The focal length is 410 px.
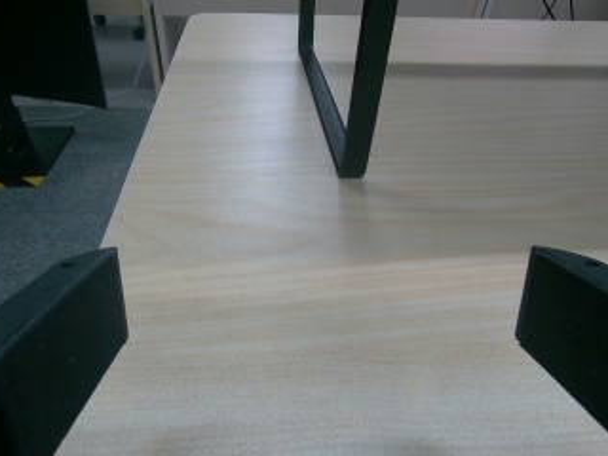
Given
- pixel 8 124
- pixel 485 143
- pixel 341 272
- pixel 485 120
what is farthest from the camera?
pixel 8 124

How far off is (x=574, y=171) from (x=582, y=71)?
17.9 centimetres

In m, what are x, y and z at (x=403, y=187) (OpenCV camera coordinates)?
(0.049, -0.020, 0.208)

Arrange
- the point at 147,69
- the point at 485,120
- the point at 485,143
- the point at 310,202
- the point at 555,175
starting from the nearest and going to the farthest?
the point at 310,202 < the point at 555,175 < the point at 485,143 < the point at 485,120 < the point at 147,69

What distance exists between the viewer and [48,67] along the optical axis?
3.878 feet

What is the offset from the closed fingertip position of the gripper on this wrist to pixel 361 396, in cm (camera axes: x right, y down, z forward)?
(1.3, 4.3, 1.1)

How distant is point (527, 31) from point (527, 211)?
13.07 inches

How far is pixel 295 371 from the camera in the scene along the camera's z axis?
0.425 feet

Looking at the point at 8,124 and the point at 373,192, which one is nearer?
the point at 373,192

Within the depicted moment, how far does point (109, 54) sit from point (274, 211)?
2231 millimetres

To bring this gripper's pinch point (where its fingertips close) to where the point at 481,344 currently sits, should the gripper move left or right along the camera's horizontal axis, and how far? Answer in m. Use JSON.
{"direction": "right", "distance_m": 0.056}

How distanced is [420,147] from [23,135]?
4.703 ft

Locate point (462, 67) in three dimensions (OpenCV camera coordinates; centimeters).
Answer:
(12.8, -13.0, 33.9)

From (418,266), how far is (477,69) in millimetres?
243

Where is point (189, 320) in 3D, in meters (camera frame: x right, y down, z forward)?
(-0.040, 0.032, 0.141)

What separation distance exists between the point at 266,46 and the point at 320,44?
1.90 inches

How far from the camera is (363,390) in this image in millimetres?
127

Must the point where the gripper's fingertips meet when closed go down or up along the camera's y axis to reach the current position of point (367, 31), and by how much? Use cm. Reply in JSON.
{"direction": "up", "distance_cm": 8.7}

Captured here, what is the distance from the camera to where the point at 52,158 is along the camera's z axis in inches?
49.34

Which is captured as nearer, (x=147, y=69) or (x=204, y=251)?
(x=204, y=251)

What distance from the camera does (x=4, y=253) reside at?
3.137 feet

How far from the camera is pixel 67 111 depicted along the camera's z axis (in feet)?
4.96

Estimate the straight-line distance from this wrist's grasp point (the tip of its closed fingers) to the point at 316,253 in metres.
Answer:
0.06

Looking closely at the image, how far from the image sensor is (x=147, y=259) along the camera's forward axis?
160mm

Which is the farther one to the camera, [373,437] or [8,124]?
[8,124]

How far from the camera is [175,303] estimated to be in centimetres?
14.6

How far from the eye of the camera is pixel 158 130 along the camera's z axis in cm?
23.6
